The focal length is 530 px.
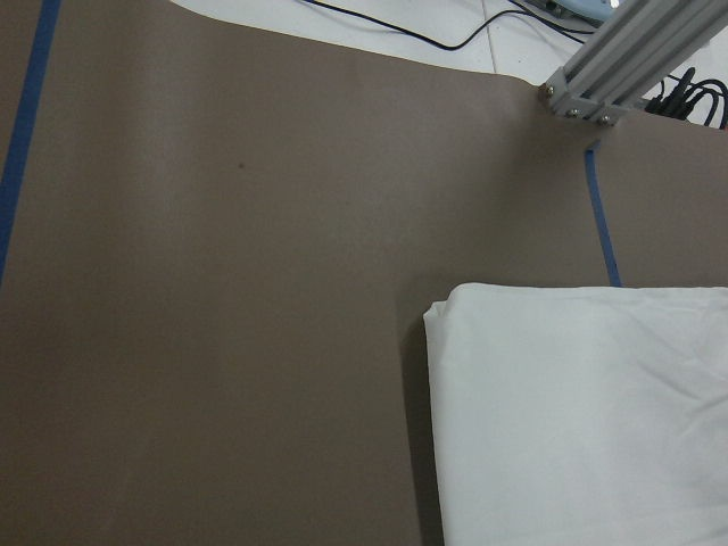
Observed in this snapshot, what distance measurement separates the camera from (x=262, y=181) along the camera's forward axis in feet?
1.081

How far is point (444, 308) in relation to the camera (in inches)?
12.80

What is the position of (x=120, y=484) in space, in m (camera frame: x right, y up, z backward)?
(-0.115, -0.097, -0.247)

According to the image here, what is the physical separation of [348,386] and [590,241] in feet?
0.740

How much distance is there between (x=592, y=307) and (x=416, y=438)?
16.3cm

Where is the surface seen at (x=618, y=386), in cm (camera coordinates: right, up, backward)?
(17.1, -7.4, -35.7)

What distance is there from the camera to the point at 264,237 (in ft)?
1.038

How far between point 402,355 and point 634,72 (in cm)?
28.4

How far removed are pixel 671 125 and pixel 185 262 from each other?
17.69 inches

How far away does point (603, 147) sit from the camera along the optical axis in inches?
17.55

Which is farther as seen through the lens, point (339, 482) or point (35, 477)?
point (339, 482)

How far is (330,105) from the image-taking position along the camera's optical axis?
368 mm

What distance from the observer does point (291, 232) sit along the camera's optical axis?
32.3 cm

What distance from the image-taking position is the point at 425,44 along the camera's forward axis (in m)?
0.581

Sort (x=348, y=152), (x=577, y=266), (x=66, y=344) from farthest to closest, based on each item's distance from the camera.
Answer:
(x=577, y=266), (x=348, y=152), (x=66, y=344)

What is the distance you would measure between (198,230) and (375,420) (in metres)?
0.148

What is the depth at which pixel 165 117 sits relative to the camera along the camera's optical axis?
1.063 feet

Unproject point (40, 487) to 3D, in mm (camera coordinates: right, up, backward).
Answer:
(-146, -95, -237)

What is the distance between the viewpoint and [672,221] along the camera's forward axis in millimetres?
440

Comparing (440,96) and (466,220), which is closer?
(466,220)

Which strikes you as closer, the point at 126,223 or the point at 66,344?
the point at 66,344

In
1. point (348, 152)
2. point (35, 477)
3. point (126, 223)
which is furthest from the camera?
point (348, 152)

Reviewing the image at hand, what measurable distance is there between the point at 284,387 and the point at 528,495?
15.5cm
